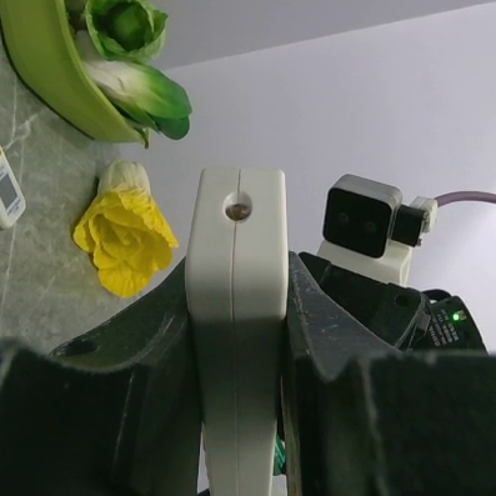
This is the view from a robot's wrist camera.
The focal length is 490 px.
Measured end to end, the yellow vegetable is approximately 15.8 centimetres.
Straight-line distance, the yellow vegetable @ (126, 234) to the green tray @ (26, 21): 28.3 centimetres.
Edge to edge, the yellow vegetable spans 10.8 centimetres.
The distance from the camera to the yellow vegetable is 65.6 centimetres.
